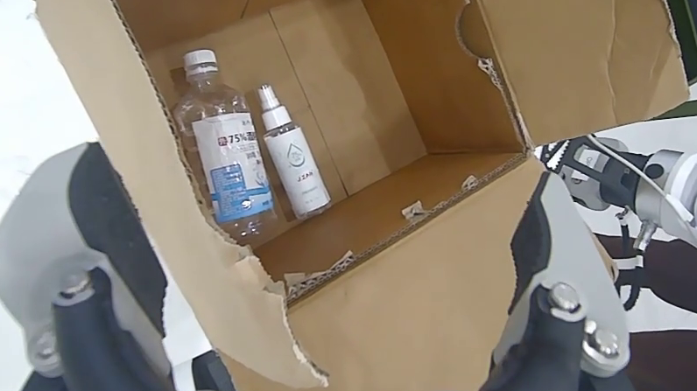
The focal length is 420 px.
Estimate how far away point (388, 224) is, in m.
0.338
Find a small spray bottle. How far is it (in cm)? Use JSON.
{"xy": [285, 141], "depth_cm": 42.0}
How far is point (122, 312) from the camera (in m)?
0.077
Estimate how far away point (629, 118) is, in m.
0.322
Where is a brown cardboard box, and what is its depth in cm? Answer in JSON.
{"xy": [428, 35], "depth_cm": 41.7}
